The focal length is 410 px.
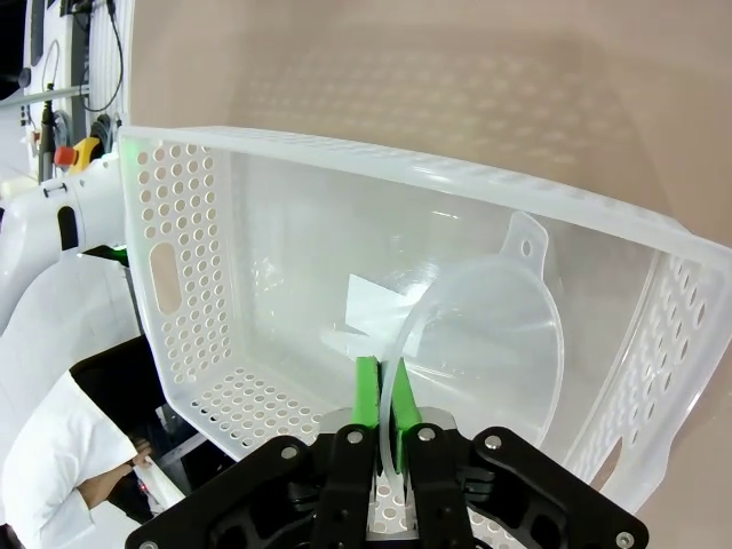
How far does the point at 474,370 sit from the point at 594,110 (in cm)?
13.6

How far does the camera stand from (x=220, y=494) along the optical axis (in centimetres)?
8.1

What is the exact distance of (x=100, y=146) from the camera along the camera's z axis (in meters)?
0.65

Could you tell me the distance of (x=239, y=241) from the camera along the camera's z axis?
0.29m

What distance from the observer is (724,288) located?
77 mm

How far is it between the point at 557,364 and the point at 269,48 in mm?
236

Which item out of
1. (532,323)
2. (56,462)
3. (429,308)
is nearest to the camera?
(532,323)

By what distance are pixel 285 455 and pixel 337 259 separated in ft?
0.53

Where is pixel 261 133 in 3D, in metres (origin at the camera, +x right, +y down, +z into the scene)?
(-0.060, -0.083, 0.220)

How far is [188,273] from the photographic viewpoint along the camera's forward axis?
27.5 centimetres

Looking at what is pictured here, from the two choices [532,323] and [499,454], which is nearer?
[499,454]

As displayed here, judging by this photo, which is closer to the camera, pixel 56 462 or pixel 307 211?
pixel 307 211

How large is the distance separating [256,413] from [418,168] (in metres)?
0.24

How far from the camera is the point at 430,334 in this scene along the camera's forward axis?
8.34 inches

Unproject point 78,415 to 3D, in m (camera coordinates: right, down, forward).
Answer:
(-0.944, 0.444, 1.070)

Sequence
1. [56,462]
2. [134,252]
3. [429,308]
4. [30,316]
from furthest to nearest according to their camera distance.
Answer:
[30,316], [56,462], [134,252], [429,308]

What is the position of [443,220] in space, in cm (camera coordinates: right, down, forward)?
(3.6, -2.9, 19.8)

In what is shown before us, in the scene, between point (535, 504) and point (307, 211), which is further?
point (307, 211)

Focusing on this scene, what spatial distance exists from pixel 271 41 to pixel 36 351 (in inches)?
110.17

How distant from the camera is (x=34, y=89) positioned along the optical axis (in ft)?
2.59

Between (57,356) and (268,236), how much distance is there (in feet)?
9.11

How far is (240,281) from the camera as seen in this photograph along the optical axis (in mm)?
310

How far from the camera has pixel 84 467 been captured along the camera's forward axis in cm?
105.0
